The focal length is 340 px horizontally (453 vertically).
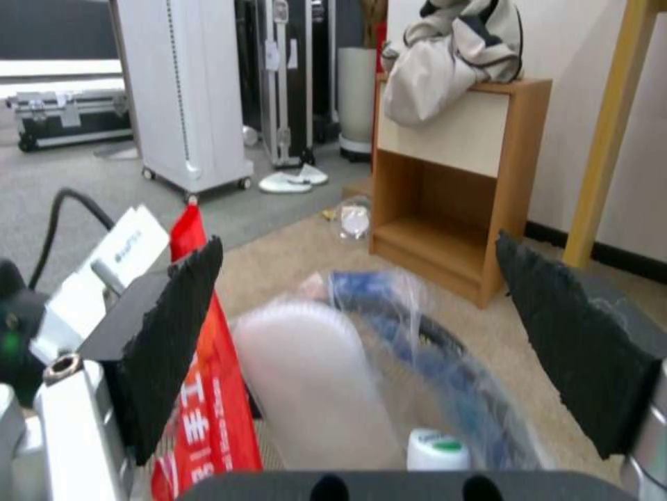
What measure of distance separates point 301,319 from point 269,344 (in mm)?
23

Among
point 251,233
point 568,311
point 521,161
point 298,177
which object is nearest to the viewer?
point 568,311

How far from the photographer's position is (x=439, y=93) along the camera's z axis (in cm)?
83.1

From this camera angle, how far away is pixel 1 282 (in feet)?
0.599

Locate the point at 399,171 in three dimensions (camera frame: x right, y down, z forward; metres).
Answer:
(0.223, -0.210, 1.158)

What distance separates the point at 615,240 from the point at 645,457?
134.0cm

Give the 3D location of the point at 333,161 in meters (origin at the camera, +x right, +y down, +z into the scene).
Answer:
(-0.001, -0.419, 2.068)

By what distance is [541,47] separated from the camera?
1.158 m

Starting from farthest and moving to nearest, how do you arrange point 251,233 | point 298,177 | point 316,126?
1. point 316,126
2. point 298,177
3. point 251,233

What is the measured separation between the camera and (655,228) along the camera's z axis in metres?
1.031

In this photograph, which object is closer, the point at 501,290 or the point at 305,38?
the point at 501,290

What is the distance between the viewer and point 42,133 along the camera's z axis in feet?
7.095

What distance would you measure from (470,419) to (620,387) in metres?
0.099

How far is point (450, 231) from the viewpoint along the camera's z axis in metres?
1.136

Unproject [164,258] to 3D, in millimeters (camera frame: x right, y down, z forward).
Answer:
(-118, 3, 235)

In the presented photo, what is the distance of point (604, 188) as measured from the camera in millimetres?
902

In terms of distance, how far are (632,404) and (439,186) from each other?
123.0cm

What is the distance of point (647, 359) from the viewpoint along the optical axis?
0.072 m

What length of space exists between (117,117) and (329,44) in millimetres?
1582

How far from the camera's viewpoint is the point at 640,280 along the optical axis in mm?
1048

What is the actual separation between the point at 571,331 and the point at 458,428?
3.77 inches

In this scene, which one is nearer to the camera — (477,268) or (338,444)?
(338,444)

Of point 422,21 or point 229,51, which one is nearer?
point 422,21
